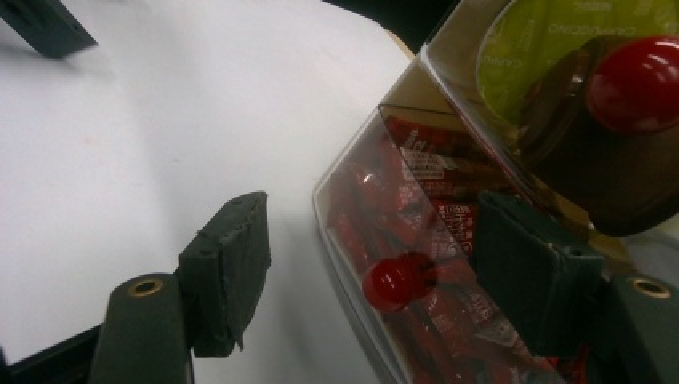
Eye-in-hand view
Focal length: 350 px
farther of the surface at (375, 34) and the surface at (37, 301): the surface at (375, 34)
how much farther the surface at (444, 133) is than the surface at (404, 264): 36 millimeters
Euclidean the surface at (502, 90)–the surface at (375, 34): 397 millimeters
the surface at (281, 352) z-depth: 138 millimeters
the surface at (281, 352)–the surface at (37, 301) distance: 84 millimeters
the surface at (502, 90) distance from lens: 111 millimeters
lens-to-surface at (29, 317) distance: 107 millimeters
